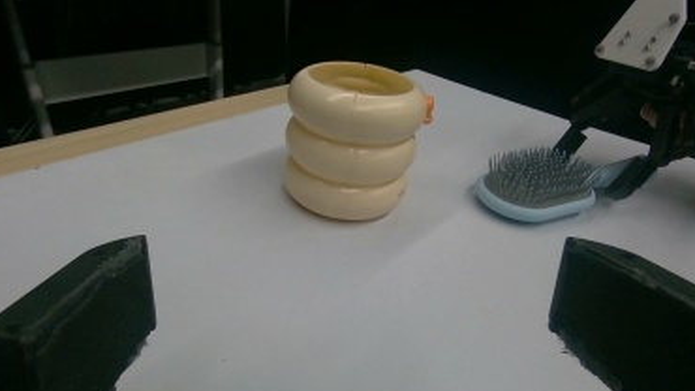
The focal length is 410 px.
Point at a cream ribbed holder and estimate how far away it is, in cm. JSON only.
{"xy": [361, 108], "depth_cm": 26.6}
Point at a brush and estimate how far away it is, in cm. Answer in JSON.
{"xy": [538, 185], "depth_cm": 35.3}
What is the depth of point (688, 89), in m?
0.33
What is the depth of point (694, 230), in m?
0.38
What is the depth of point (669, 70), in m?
0.33
